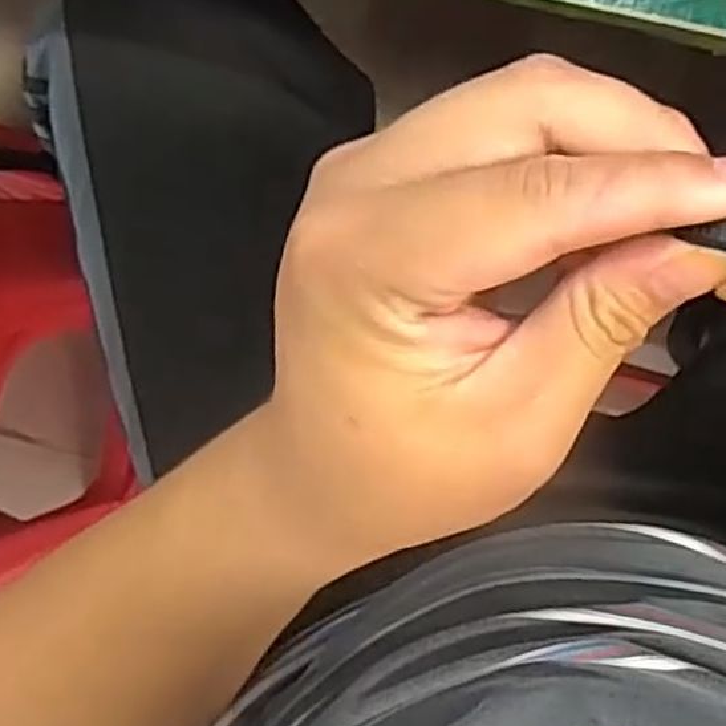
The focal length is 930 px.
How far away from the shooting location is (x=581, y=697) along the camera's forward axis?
295mm

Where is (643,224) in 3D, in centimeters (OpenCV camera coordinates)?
(5.3, -2.6, 16.9)

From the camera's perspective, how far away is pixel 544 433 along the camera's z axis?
0.637ft

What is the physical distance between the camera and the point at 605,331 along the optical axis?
188 millimetres

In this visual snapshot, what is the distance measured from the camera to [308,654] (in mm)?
431

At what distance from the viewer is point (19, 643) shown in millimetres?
299

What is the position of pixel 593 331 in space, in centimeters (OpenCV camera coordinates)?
(4.9, -0.7, 18.8)

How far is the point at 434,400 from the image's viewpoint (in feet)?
0.625

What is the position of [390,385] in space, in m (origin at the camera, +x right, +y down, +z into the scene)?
(0.007, 0.005, 0.189)

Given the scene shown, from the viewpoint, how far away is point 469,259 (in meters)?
0.175

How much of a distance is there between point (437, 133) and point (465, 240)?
28mm

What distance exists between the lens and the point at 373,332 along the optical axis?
0.184 meters

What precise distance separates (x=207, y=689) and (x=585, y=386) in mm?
160

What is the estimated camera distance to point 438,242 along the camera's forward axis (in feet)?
0.573

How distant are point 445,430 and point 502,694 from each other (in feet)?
0.494
